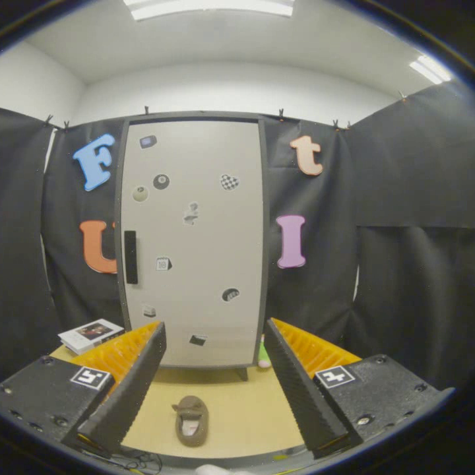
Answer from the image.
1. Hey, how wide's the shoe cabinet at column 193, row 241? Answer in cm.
40.4
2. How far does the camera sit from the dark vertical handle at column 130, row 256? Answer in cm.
54.6
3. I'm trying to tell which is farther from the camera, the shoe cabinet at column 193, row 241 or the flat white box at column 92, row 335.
flat white box
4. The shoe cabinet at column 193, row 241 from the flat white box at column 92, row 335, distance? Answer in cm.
66.1
